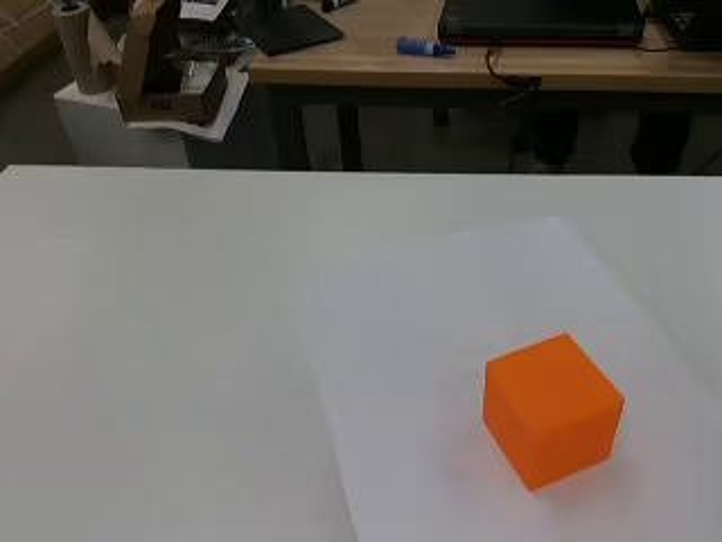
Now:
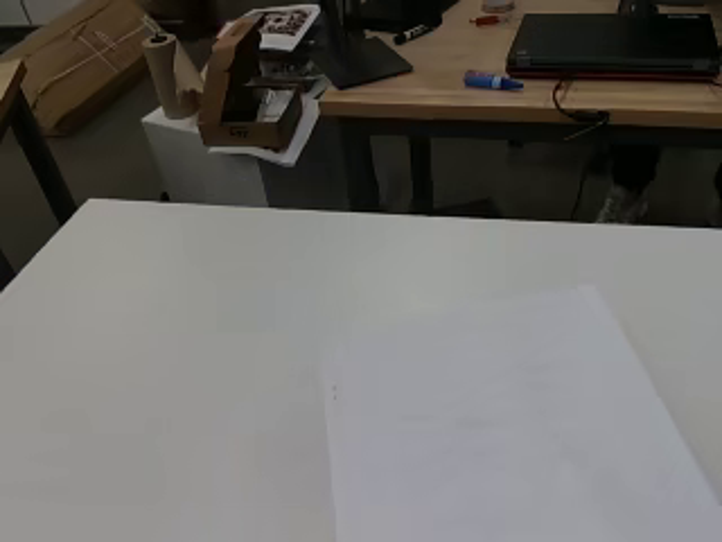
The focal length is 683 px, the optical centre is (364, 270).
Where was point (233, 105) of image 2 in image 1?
[154, 76]
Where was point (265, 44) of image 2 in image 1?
[185, 14]
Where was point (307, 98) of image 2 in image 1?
[232, 71]
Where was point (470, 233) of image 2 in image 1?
[420, 187]
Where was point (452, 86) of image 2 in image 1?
[385, 53]
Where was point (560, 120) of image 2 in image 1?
[494, 86]
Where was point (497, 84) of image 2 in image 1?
[430, 50]
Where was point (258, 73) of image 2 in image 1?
[178, 45]
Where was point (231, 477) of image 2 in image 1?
[187, 440]
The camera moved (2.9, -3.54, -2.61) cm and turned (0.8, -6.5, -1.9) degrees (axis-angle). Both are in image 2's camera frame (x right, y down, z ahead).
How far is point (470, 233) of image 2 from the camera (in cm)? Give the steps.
In image 1: (420, 187)
Lens distortion: small
Corrected for the turn = (420, 187) rotated by (-0.8, 6.5, 1.9) degrees = (502, 199)
Shift in y = 199 - 233 = -34 px
Pixels from centre = 199 - 270 = -71 px
Depth = (focal length × move down - pixels from centre × move ahead) / shift = (683 × (-3.54) - (-71) × (-2.61)) / (-34) = (-2417.82 - 185.31) / (-34) = -2603.13 / (-34) = 76.6 cm
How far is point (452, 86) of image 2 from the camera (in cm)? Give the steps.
In image 1: (385, 53)
Lens distortion: small
Corrected for the turn = (385, 53) rotated by (-0.8, 6.5, 1.9) degrees = (470, 63)
Shift in y = 63 - 86 = -23 px
Pixels from centre = 63 - 270 = -207 px
Depth = (focal length × move down - pixels from centre × move ahead) / shift = (683 × (-3.54) - (-207) × (-2.61)) / (-23) = (-2417.82 - 540.27) / (-23) = -2958.09 / (-23) = 128.6 cm
